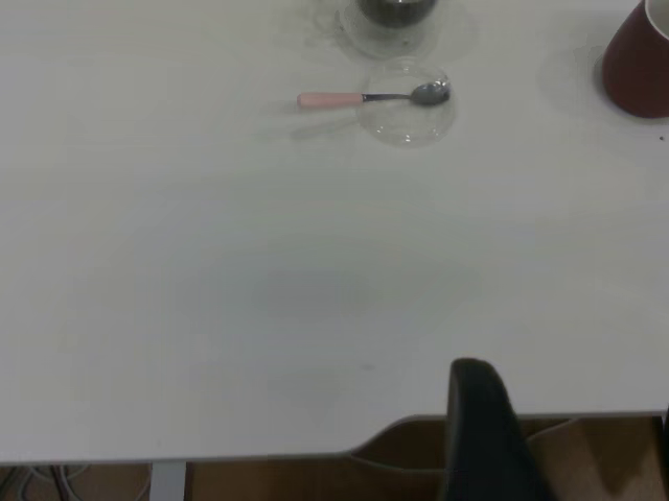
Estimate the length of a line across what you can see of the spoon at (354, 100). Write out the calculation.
Physical span ≈ 13.6 cm
Opposite edges: (299, 105), (449, 92)
Span in pixels = √((449 - 299)² + (105 - 92)²) = 151 px
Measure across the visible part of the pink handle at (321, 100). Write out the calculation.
Physical span ≈ 5.7 cm
Opposite edges: (298, 100), (362, 100)
Span in pixels = 362 - 298 = 64 px
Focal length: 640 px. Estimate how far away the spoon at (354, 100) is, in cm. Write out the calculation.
Depth = focal length × physical span / span in pixels = 640 × 13.6 / 151 = 57.6 cm
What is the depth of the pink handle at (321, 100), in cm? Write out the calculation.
Depth = focal length × physical span / span in pixels = 640 × 5.7 / 64 = 57.0 cm
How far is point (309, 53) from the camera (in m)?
0.599
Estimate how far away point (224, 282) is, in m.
0.501
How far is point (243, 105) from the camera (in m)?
0.571
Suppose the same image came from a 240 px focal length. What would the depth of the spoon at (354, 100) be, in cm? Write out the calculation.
Depth = focal length × physical span / span in pixels = 240 × 13.6 / 151 = 21.6 cm
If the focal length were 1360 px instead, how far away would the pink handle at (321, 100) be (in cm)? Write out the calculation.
Depth = focal length × physical span / span in pixels = 1360 × 5.7 / 64 = 121.1 cm
